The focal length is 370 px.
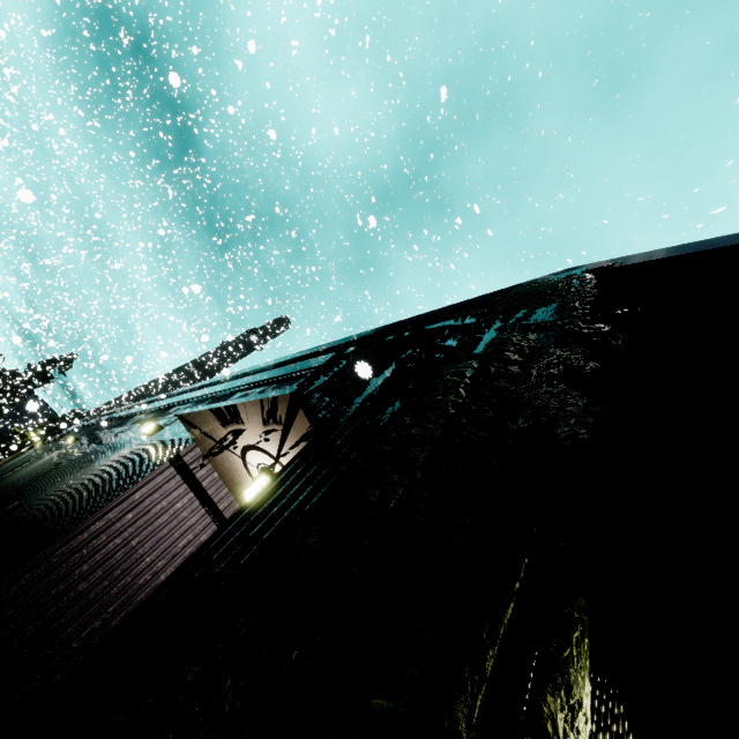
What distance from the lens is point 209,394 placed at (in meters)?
9.57

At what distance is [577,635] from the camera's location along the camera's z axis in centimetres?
222

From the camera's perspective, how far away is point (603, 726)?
2.75 meters

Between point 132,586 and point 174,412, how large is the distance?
6.01 metres

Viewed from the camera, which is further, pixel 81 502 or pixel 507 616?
pixel 81 502

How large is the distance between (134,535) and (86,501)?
1.15 metres

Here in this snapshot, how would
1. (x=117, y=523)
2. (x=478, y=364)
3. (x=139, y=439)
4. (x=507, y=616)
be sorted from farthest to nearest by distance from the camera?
(x=139, y=439)
(x=117, y=523)
(x=478, y=364)
(x=507, y=616)

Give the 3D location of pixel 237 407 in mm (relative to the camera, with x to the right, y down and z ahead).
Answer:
(-1561, 443, 4363)

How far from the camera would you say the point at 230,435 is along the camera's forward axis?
4.89 m

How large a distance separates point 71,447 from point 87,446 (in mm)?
2616

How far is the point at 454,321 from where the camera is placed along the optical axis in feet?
16.6

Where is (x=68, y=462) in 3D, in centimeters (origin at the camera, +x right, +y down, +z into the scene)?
(-806, 249, 990)

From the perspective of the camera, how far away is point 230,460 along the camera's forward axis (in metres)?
5.32

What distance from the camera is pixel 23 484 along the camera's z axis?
389 inches

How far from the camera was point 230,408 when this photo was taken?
4477mm

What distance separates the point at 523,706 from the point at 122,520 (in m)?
5.07

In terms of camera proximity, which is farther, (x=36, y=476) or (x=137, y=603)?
(x=36, y=476)

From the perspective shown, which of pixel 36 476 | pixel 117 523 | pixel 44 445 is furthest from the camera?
pixel 44 445

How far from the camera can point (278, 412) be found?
391 centimetres

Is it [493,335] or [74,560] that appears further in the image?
[74,560]

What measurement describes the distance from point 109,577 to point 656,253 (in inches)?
284

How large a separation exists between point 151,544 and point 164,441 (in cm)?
207

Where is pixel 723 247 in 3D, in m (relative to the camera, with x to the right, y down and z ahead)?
(2.89, -1.00, 3.02)
